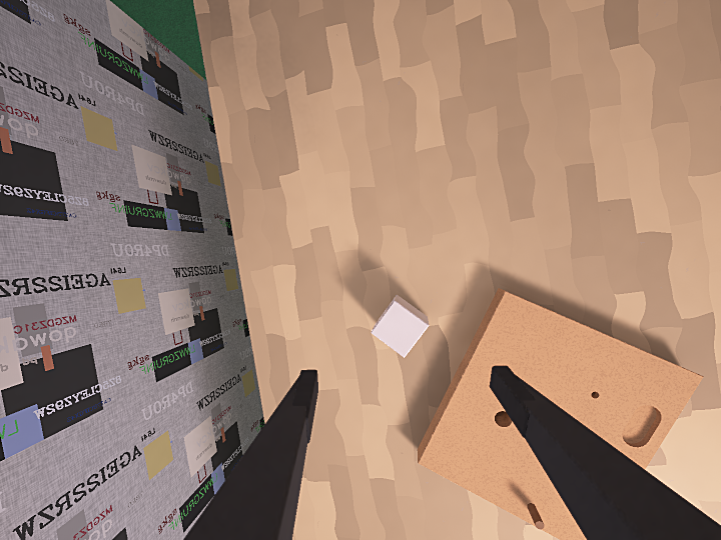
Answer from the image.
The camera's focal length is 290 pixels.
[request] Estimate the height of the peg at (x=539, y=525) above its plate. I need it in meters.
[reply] 0.015
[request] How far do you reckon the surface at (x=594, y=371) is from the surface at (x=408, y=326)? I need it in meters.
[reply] 0.135
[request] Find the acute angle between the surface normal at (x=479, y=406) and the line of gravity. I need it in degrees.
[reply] 0
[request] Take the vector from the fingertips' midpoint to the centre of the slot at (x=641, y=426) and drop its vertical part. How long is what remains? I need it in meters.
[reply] 0.177
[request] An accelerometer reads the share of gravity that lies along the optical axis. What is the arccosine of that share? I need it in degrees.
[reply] 11
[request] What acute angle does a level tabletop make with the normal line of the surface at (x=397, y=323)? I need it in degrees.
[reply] 90
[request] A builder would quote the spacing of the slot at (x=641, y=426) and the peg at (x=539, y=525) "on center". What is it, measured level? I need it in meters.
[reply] 0.098
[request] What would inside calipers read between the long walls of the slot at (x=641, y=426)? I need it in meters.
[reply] 0.017
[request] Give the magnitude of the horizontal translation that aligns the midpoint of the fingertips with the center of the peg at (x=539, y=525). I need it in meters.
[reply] 0.171
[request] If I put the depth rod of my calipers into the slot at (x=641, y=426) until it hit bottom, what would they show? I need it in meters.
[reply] 0.004
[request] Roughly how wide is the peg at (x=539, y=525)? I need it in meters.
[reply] 0.006
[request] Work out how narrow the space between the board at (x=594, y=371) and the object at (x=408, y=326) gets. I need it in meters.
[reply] 0.040
